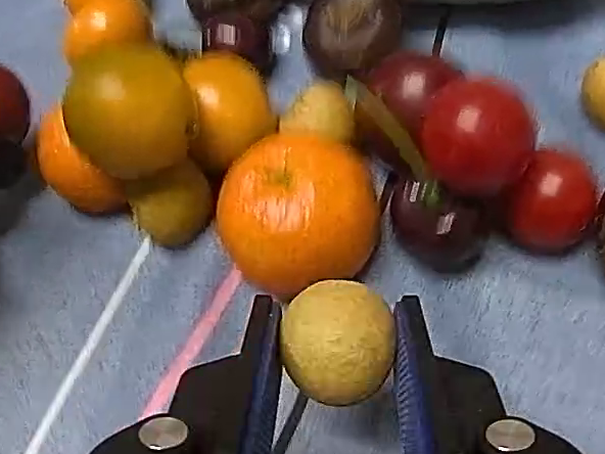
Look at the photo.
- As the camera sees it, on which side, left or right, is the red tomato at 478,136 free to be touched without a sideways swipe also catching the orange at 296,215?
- right
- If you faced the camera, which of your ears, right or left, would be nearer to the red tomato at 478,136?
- left
